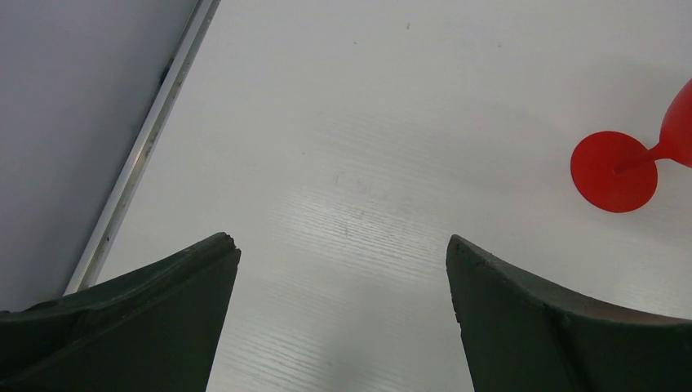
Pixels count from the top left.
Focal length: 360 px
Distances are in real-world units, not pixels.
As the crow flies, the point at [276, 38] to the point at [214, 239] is 28 cm.
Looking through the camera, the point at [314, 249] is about 31 cm away.
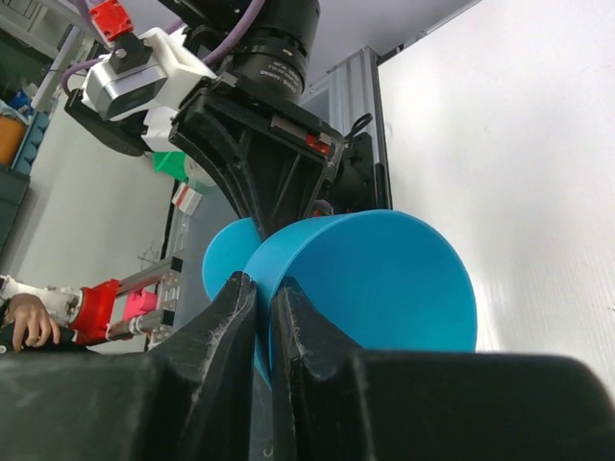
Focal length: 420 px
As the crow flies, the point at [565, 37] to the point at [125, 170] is 260 cm.
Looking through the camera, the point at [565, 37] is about 50 cm away.
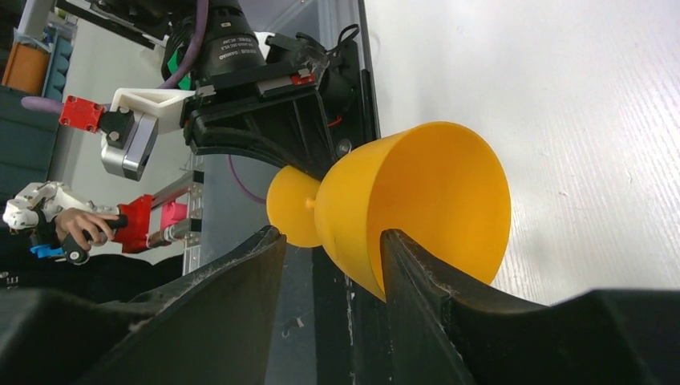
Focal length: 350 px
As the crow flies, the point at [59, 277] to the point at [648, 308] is 122 cm.
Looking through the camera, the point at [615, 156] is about 30 cm away.
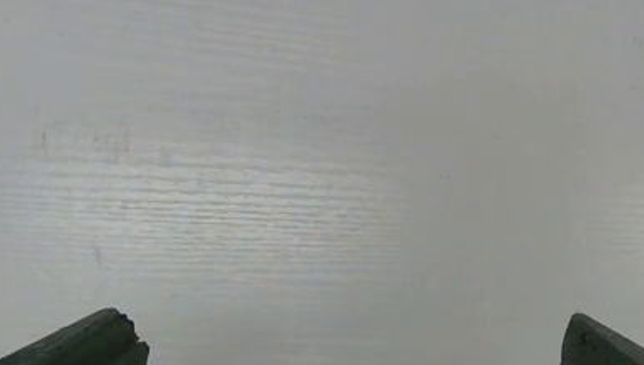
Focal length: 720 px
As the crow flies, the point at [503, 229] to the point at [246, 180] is 11 cm.
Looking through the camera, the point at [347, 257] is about 30 cm away.
